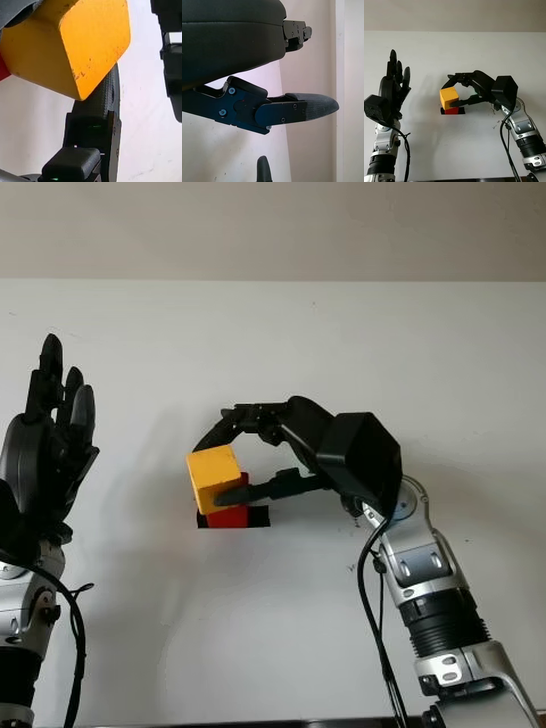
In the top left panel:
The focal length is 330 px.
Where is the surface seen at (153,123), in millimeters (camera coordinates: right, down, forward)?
(95, 52, 523)

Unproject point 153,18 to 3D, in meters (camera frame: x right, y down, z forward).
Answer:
(0.071, -0.085, 0.406)

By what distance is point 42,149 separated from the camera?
32.0 centimetres

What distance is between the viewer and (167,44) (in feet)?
0.946

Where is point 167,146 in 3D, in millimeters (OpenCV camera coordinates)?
(135, 101, 609)

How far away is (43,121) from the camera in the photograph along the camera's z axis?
12.05 inches

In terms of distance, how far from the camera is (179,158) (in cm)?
69.7

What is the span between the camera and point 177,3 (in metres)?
0.255

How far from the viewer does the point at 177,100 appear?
299 mm

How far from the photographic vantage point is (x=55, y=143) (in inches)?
13.22

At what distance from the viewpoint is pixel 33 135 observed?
300 millimetres

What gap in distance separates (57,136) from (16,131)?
0.064 m

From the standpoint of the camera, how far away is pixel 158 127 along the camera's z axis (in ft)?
1.787
